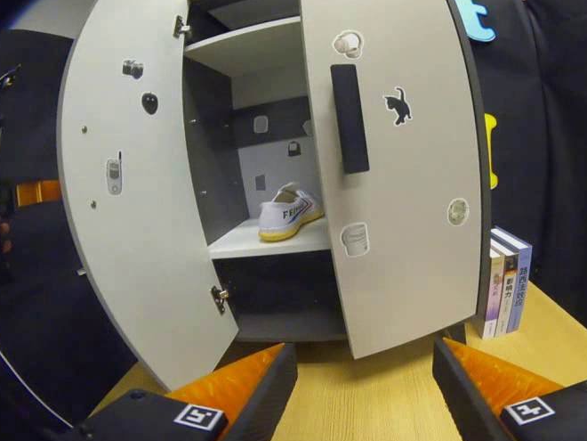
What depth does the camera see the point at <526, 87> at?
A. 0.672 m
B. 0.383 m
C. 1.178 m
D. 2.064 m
A

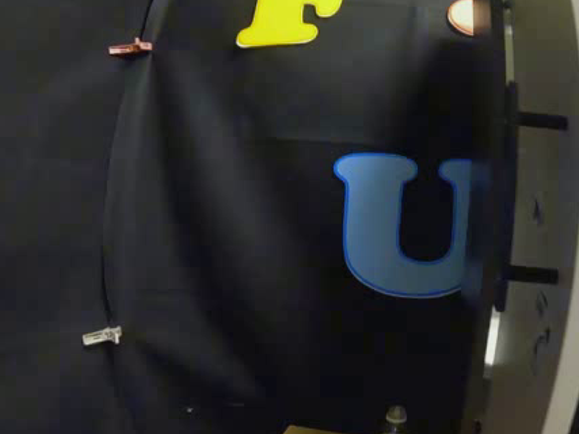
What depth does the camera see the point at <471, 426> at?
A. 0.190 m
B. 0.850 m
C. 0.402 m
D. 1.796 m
C

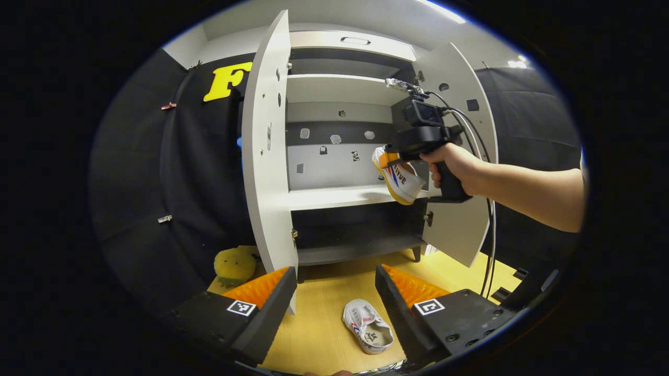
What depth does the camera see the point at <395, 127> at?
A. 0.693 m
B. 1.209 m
A

